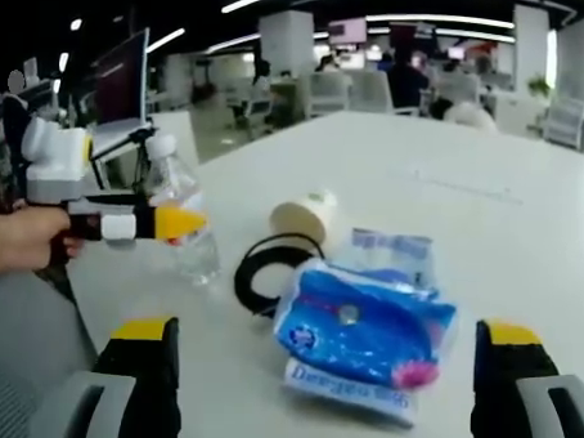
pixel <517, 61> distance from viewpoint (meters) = 3.111
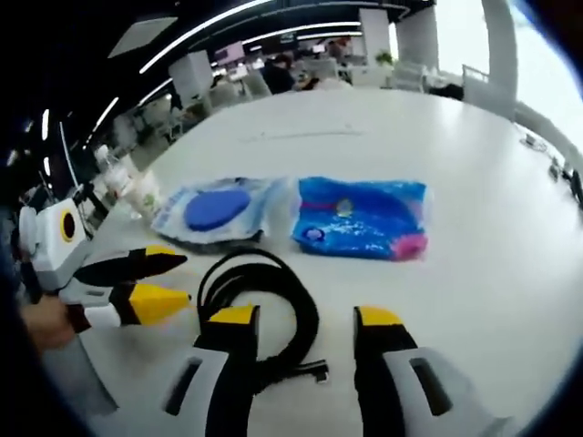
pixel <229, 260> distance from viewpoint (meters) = 0.194
